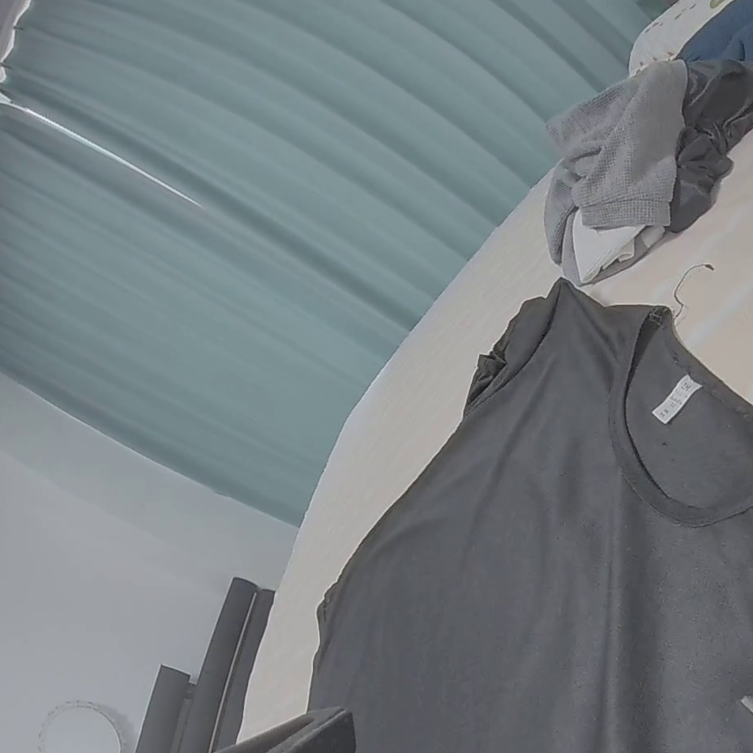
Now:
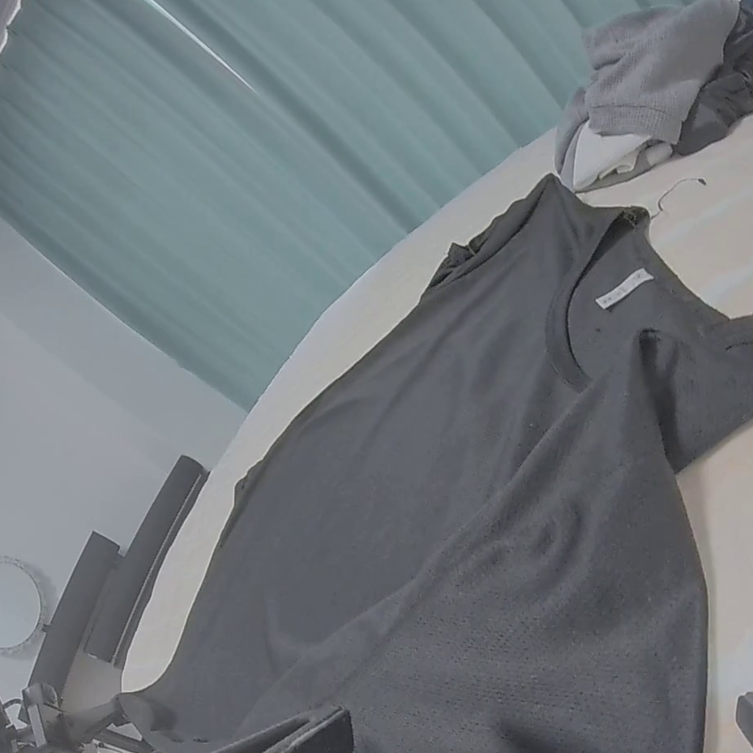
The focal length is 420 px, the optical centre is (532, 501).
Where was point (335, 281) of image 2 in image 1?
[349, 387]
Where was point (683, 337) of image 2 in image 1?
[749, 451]
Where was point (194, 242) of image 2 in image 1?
[207, 375]
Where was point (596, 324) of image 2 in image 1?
[660, 438]
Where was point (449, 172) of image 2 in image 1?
[435, 264]
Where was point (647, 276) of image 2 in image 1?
[694, 385]
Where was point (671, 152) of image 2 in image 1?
[665, 232]
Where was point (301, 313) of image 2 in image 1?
[323, 422]
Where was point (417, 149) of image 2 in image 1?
[398, 248]
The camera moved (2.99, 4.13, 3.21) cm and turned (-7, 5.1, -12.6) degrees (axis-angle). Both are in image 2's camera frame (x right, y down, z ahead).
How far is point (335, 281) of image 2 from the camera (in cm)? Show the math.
Match in image 1: (349, 387)
Lens distortion: too large to triangulate
Depth ≈ 170.5 cm
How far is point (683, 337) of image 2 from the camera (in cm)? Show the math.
Match in image 1: (749, 451)
Lens distortion: too large to triangulate
Depth ≈ 15.9 cm
